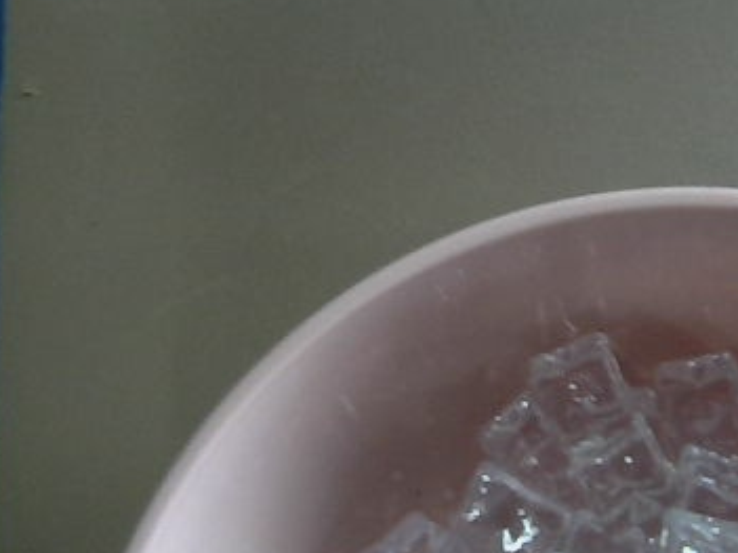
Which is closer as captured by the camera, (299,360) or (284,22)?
(299,360)

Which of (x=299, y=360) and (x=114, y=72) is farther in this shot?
(x=114, y=72)

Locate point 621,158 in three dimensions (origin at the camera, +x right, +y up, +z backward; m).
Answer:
(0.067, 0.032, -0.256)

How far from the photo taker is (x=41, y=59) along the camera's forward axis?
11.18 inches

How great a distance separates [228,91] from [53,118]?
5.0 cm

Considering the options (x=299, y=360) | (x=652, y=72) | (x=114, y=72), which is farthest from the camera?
(x=114, y=72)

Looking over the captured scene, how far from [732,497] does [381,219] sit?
4.53 inches

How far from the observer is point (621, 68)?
25.9 centimetres

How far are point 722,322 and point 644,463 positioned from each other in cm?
3.5

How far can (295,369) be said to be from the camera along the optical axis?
16.6cm

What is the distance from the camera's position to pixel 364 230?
0.264m

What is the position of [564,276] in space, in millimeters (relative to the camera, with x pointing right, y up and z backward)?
(36, 0, -178)

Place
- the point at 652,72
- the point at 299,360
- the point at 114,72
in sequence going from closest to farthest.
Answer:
the point at 299,360 < the point at 652,72 < the point at 114,72

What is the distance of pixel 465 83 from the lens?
0.265m

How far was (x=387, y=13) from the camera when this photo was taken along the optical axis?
10.66 inches

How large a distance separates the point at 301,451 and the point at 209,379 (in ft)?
0.275

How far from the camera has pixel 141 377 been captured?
0.877 ft

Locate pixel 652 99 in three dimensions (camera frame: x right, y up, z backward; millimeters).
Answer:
(76, 48, -257)

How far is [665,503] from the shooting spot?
0.204 m

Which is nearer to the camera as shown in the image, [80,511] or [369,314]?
[369,314]

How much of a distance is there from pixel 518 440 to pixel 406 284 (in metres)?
0.069

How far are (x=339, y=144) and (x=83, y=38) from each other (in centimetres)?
7.9

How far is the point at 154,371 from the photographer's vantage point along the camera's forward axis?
26.7 cm
